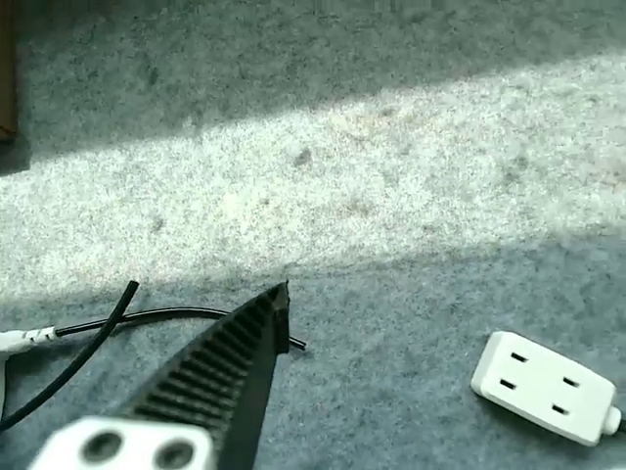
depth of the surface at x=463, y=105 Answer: 228 millimeters, roughly.
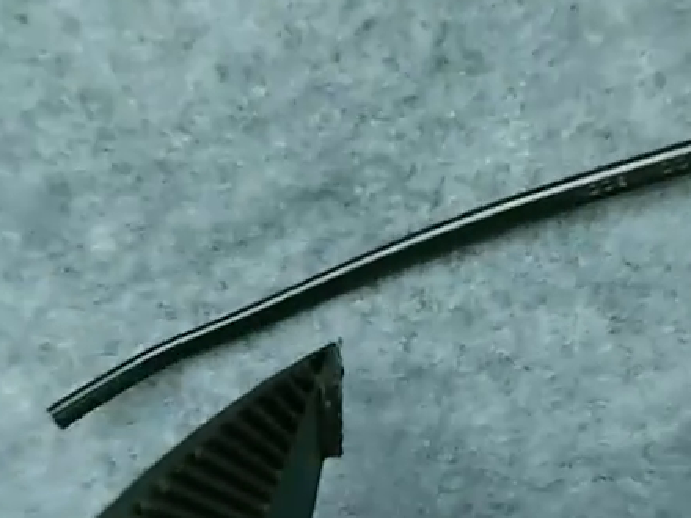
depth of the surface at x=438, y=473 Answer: 147 millimeters, roughly.
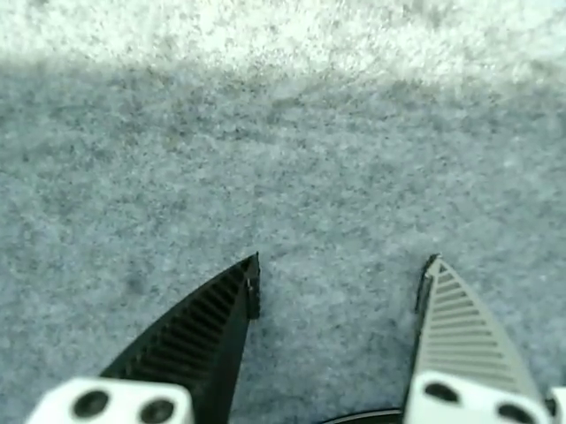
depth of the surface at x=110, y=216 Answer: 124 millimeters, roughly.
